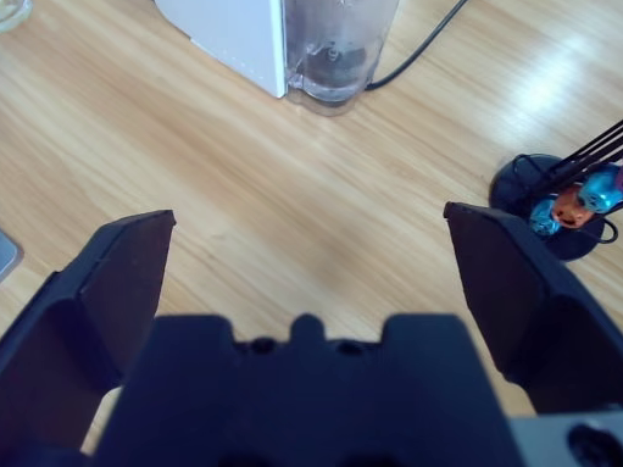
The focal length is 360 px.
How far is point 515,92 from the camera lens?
1.308ft

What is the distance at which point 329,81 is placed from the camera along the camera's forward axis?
331 mm

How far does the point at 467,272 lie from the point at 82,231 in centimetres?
34.4

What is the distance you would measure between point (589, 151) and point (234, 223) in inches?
12.39

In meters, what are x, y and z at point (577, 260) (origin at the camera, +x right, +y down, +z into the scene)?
(0.255, 0.026, 0.349)

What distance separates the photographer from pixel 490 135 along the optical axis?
383 millimetres

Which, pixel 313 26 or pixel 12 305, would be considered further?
pixel 12 305

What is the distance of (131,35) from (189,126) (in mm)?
135

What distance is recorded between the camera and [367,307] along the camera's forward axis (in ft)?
1.073

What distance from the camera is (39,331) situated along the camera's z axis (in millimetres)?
66

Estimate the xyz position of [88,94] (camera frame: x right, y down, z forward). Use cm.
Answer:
(-23.4, -14.6, 37.3)

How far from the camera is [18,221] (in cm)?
33.3

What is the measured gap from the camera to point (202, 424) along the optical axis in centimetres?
4.4

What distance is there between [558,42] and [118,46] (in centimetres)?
50.2

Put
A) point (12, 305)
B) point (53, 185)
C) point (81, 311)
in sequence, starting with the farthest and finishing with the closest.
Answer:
point (53, 185)
point (12, 305)
point (81, 311)

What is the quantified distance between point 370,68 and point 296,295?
0.224 metres

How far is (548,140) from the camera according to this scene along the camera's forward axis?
0.384 meters

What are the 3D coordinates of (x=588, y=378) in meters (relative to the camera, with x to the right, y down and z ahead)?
(0.051, 0.027, 0.067)

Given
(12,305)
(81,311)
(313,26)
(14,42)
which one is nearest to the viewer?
(81,311)

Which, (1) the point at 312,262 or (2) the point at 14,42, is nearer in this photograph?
(1) the point at 312,262

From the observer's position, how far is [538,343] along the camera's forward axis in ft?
0.260

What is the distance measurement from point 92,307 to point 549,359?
0.321 ft

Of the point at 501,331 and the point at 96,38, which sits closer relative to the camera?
the point at 501,331
